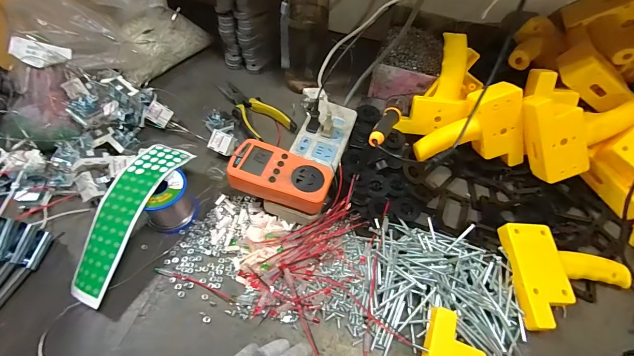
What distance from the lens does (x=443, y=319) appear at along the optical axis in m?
0.349

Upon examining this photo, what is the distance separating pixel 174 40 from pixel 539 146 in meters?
0.642

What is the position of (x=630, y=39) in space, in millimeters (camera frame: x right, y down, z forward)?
(493, -218, 505)

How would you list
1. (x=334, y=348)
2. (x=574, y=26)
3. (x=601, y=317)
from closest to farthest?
(x=334, y=348) < (x=601, y=317) < (x=574, y=26)

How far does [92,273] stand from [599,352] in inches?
23.35

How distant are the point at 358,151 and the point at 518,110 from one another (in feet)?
0.776

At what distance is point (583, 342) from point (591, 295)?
0.060 metres

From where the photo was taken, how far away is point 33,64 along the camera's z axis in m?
0.437

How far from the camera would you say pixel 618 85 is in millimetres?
461

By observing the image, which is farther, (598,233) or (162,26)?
(162,26)

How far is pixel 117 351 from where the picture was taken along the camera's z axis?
34.4 cm

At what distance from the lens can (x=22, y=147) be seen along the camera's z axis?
1.351ft

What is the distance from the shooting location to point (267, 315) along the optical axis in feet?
1.206

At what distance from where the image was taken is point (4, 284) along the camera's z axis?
357 mm

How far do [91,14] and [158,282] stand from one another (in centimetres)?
45.0

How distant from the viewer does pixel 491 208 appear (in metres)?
0.465

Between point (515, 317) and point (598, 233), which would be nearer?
point (515, 317)

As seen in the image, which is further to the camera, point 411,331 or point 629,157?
point 629,157

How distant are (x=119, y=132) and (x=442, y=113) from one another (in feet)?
1.610

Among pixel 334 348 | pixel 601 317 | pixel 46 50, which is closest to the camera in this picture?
pixel 334 348

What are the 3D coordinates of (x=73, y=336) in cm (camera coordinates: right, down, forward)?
(-26.4, 17.2, 34.8)

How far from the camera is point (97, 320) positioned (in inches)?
14.22

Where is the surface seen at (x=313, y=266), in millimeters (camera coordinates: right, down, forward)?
(-5, 110, 399)
